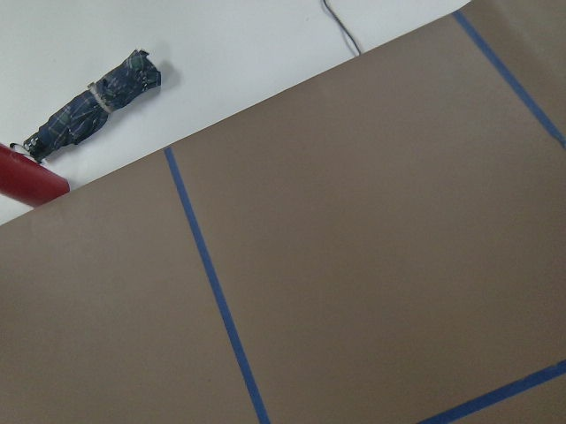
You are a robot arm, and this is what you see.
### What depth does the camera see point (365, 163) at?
46.6 centimeters or so.

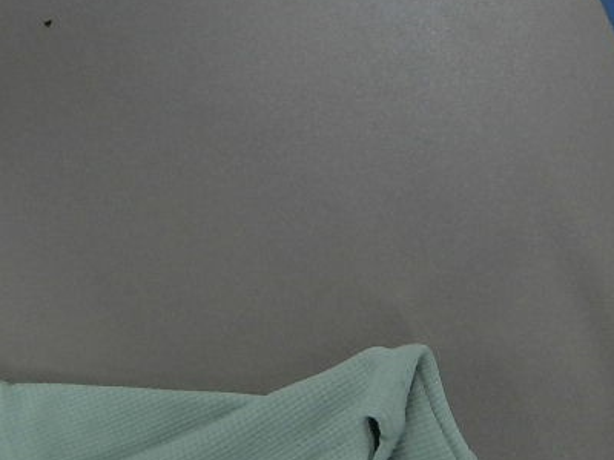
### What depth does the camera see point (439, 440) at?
25.6 centimeters or so.

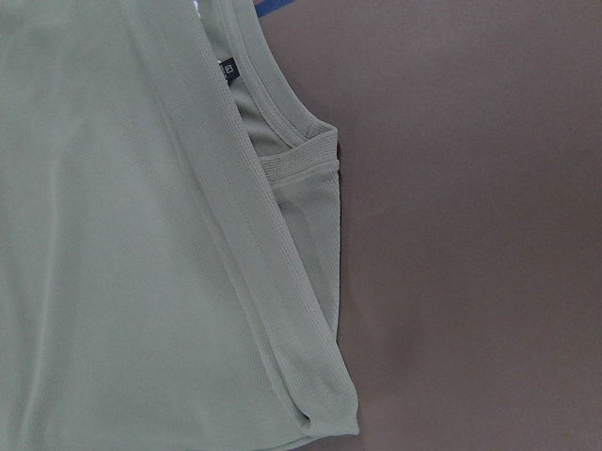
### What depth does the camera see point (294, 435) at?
28.8 centimeters or so.

